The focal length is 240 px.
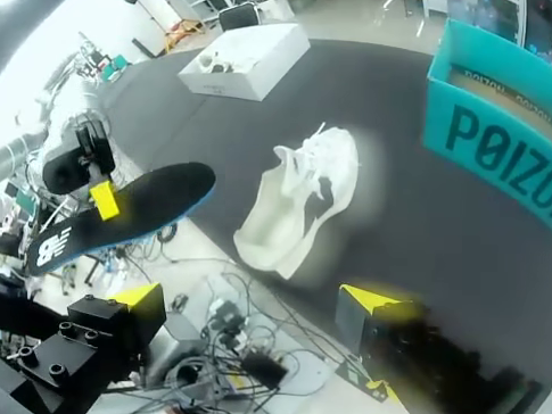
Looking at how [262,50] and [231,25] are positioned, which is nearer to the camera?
[262,50]

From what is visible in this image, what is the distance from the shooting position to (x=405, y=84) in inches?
18.03

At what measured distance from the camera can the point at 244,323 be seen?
1.007 metres

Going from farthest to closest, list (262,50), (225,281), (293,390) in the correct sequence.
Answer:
(225,281) → (293,390) → (262,50)

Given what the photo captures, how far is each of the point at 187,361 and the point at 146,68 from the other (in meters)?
1.920

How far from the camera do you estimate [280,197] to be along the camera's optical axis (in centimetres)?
34.9

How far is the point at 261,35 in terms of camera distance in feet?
2.091

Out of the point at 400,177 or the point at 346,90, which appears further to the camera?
the point at 346,90

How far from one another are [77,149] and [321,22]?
3.080 metres

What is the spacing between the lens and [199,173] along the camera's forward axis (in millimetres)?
276

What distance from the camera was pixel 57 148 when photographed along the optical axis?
8.77 inches

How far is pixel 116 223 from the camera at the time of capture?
21.3 cm

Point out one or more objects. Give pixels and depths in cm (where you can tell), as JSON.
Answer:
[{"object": "white shoebox", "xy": [262, 67], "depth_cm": 55.7}, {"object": "white shoe", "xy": [302, 200], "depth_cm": 34.0}, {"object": "black insole", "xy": [120, 216], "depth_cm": 21.8}, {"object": "teal box", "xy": [512, 148]}]

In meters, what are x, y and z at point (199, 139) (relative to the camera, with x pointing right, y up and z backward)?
(-0.218, 0.196, -0.651)

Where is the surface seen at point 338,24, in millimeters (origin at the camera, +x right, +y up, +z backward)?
(777, 2070, -2104)

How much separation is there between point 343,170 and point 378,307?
1.072 feet

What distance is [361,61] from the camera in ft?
1.781

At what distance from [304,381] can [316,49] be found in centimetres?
125.0
